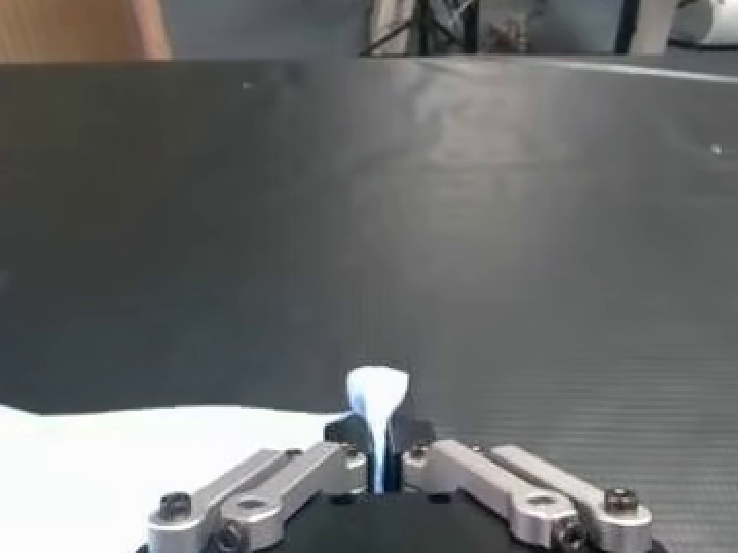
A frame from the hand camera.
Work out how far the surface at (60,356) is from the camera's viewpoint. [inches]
approximately 10.4 inches
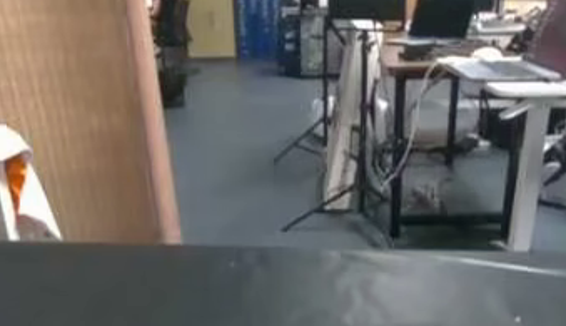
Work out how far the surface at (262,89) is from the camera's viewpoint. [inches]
approximately 221.2 inches
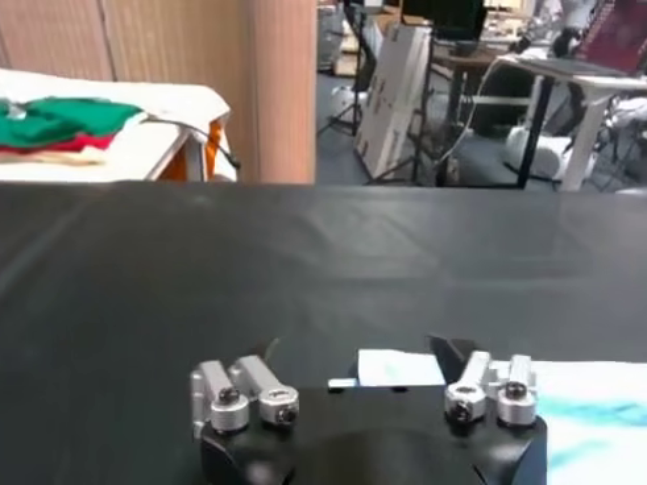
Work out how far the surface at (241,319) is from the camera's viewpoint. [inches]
approximately 12.5 inches
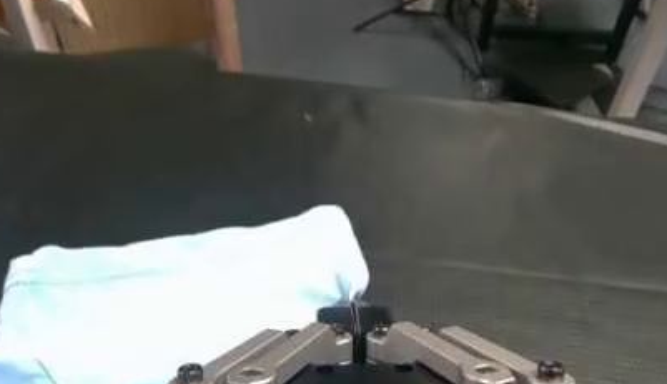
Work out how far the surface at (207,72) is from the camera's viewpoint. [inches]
approximately 15.8 inches
